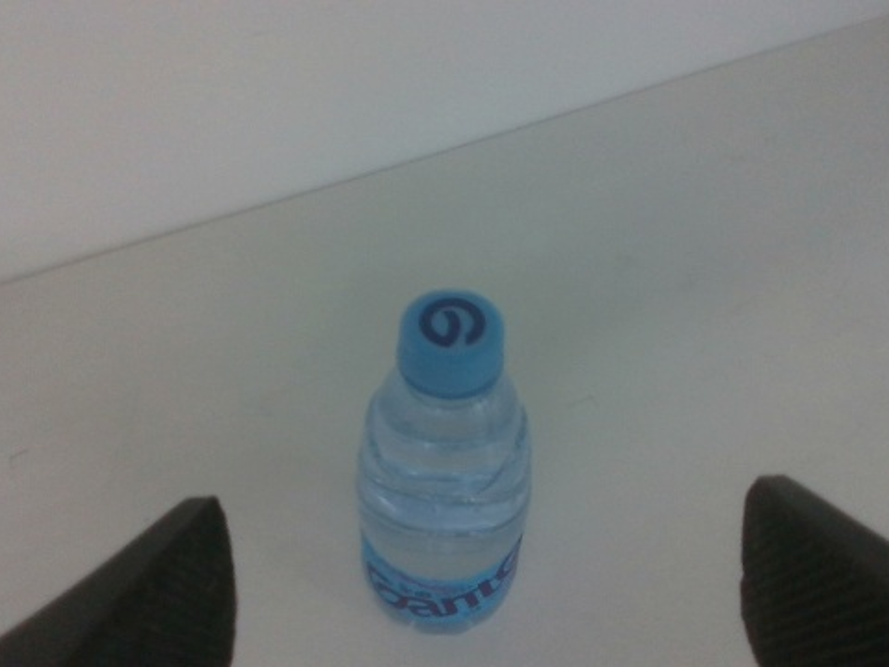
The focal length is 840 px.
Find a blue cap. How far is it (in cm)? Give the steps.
Position in the image: (452, 323)
Opposite edges: (450, 291), (450, 397)
Size in pixels = 397 − 291 = 106 px
Real size ≈ 3.3 cm
Distance from the camera = focal length × real size ÷ size in pixels = 840 × 3.3 ÷ 106 = 26.2 cm
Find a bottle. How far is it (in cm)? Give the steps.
Position in the image: (443, 482)
Opposite edges: (360, 461), (530, 461)
Size in pixels = 530 − 360 = 170 px
Real size ≈ 6.1 cm
Distance from the camera = focal length × real size ÷ size in pixels = 840 × 6.1 ÷ 170 = 30.1 cm
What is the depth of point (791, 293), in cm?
52.1
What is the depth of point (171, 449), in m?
0.433
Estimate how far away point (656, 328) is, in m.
0.496
